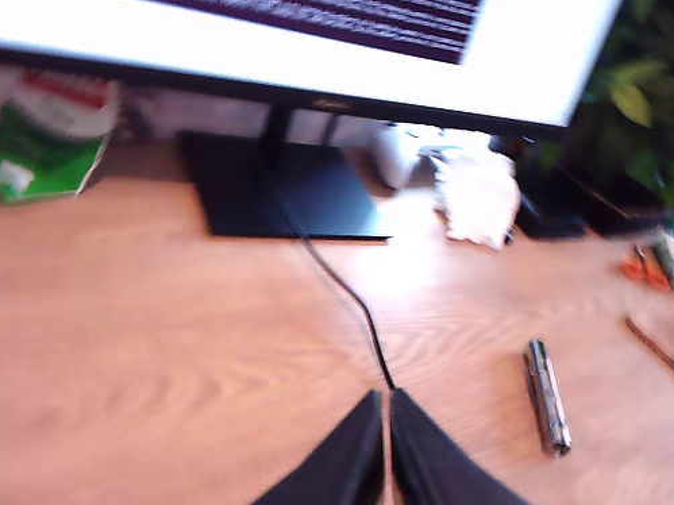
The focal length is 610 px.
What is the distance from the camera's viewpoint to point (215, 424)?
0.370m

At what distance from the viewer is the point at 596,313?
597 mm

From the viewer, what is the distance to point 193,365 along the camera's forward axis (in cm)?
40.5

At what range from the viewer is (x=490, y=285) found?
0.587 metres

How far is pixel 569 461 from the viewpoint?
420mm

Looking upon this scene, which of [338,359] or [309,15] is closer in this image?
[338,359]

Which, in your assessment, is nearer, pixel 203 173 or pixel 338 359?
pixel 338 359

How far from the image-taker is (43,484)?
1.030 ft

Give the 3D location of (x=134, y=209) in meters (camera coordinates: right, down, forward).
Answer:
(-0.170, -0.035, 0.527)

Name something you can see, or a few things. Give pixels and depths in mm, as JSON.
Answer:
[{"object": "laser pointer", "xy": [545, 396], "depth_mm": 450}]

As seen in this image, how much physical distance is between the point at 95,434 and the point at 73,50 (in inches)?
10.40

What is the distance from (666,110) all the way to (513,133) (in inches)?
7.56

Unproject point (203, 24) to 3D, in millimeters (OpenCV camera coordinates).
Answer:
(-97, -166, 462)

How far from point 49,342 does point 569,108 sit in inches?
20.76

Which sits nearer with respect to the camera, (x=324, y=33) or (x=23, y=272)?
(x=23, y=272)

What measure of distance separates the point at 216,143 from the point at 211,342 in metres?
0.285

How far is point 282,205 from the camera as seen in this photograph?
585 millimetres

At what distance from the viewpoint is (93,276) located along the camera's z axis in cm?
44.8
